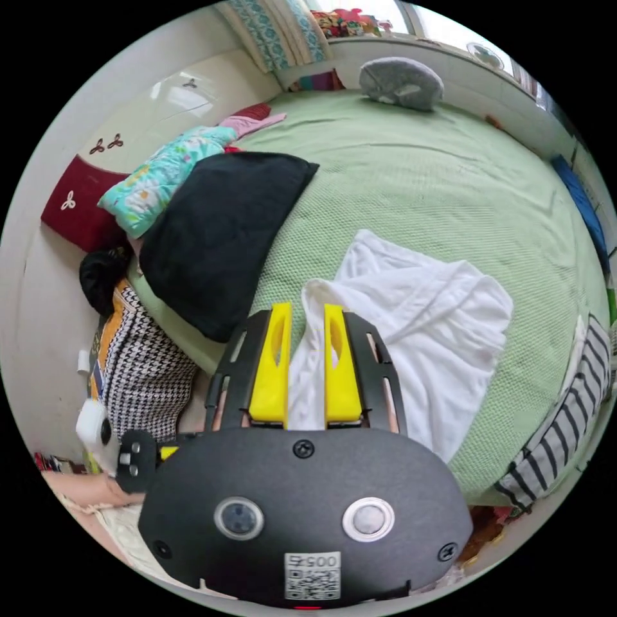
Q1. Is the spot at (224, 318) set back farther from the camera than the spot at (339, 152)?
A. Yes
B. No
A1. B

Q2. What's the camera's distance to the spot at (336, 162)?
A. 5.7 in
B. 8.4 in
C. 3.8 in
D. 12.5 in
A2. D

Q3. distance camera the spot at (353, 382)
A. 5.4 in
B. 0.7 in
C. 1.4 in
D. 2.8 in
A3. D

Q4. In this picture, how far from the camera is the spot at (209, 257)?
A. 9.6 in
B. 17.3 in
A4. A

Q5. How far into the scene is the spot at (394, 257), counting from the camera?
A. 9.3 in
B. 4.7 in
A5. A

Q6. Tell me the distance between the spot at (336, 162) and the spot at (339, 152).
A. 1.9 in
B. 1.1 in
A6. A

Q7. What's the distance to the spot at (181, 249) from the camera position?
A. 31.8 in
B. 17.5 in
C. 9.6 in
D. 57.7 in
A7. C

